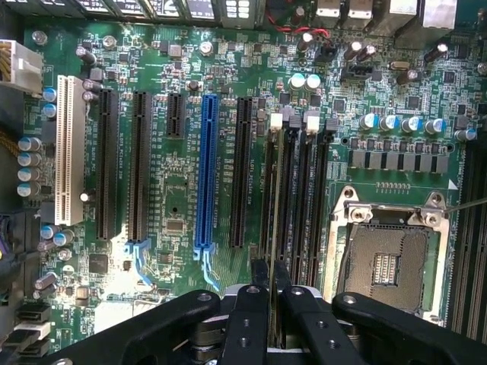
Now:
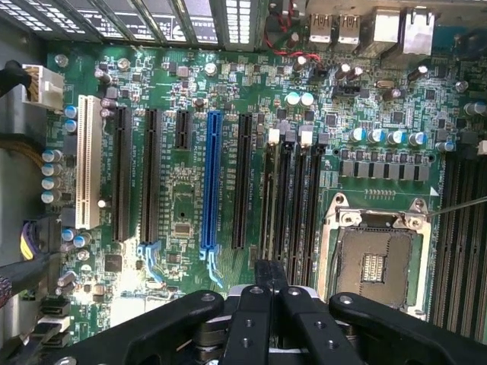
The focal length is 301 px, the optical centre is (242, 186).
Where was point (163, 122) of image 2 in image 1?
[154, 106]
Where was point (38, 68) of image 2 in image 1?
[10, 43]
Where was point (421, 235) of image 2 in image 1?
[439, 233]
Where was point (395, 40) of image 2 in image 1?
[413, 13]
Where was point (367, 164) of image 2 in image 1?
[380, 154]
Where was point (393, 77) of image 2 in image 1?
[408, 58]
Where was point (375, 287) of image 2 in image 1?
[387, 290]
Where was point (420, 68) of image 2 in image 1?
[439, 47]
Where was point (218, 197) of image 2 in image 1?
[214, 190]
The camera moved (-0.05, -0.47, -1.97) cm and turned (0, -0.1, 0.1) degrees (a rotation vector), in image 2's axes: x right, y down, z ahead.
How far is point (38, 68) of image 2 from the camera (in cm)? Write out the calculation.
Same point in image 1: (10, 43)
Lens distortion: small
Without the rotation = (10, 43) rotated by (0, 0.1, -0.1) degrees = (11, 44)
Parallax in x = 11 − 38 = -27 px
Pixels from centre = 11 − 242 = -231 px
Depth = (focal length × move right − pixels from centre × move ahead) / parallax = (301 × (-0.05) − (-231) × (-1.97)) / (-27) = (-15.05 − 455.07) / (-27) = -470.12 / (-27) = 17.4 cm
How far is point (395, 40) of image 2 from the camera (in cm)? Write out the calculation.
Same point in image 1: (413, 13)
Lens distortion: small
Without the rotation = (413, 13) rotated by (0, 0.1, -0.1) degrees = (413, 13)
Parallax in y = 13 − 40 = -27 px
Pixels from centre = 13 − 186 = -173 px
Depth = (focal length × move down − pixels from centre × move ahead) / parallax = (301 × (-0.47) − (-173) × (-1.97)) / (-27) = (-141.47 − 340.81) / (-27) = -482.28 / (-27) = 17.9 cm
